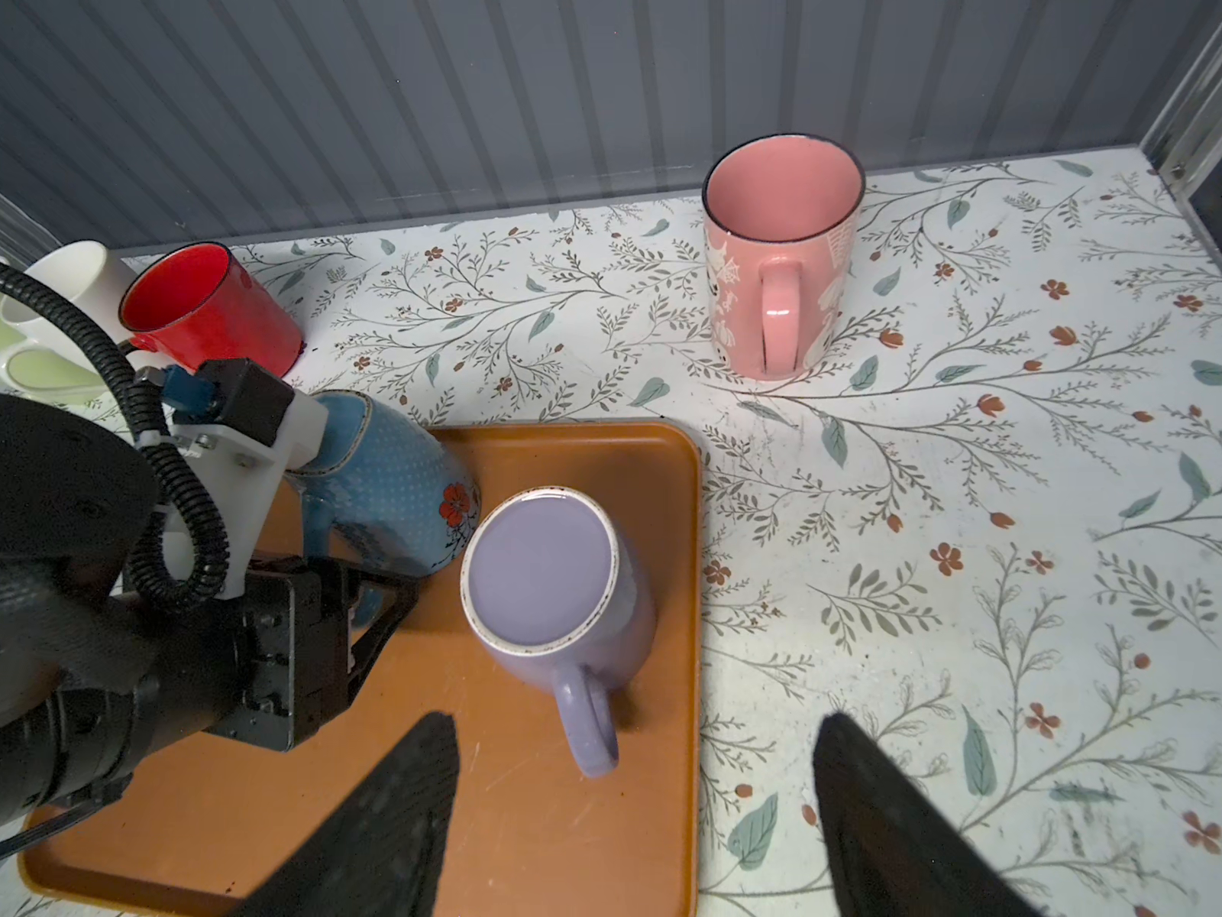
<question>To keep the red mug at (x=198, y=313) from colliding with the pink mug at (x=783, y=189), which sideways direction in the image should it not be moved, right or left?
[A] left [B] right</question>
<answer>[B] right</answer>
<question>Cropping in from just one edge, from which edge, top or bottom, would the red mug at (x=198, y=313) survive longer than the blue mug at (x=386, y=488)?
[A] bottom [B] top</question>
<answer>[A] bottom</answer>
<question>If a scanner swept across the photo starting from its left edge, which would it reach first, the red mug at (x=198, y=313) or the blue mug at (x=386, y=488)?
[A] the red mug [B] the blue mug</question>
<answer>[A] the red mug</answer>
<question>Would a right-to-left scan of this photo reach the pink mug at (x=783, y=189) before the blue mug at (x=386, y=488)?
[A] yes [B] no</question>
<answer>[A] yes</answer>
